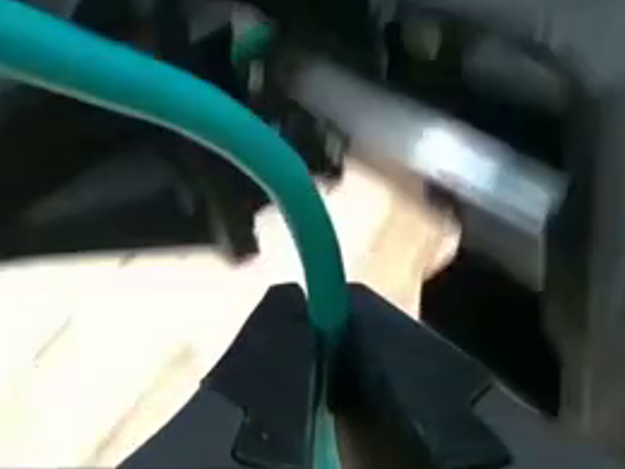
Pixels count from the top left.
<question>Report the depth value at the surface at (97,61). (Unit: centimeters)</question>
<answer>7 centimeters.</answer>
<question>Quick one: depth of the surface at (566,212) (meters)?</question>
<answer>It's about 0.08 meters away.</answer>
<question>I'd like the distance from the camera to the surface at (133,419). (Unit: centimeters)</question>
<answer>About 34 centimeters from the camera.</answer>
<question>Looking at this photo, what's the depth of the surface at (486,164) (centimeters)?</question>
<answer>It's 9 centimeters away.</answer>
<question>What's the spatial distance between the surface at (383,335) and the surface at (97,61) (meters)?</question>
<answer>Roughly 0.04 meters.</answer>
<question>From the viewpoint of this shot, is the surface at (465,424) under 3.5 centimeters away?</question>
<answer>no</answer>
